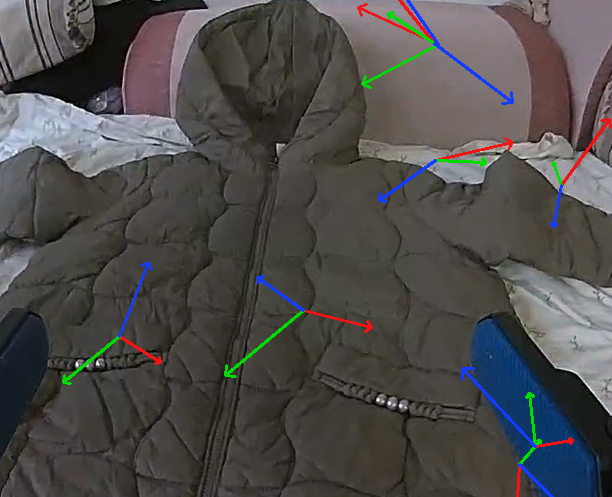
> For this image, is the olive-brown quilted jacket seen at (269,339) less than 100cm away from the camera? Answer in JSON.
{"answer": true}
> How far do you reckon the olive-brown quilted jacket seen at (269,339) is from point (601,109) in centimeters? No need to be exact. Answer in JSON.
{"answer_cm": 76}
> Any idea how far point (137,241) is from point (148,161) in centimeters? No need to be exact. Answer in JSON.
{"answer_cm": 21}
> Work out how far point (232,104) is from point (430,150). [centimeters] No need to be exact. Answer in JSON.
{"answer_cm": 34}
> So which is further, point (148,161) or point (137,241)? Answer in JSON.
{"answer": "point (148,161)"}
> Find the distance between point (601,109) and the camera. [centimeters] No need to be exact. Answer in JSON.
{"answer_cm": 82}
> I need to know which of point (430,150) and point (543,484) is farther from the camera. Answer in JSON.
{"answer": "point (430,150)"}
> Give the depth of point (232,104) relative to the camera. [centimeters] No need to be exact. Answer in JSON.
{"answer_cm": 76}
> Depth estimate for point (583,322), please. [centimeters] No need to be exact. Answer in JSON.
{"answer_cm": 52}
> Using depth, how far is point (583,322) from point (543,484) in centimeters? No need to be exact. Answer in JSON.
{"answer_cm": 51}
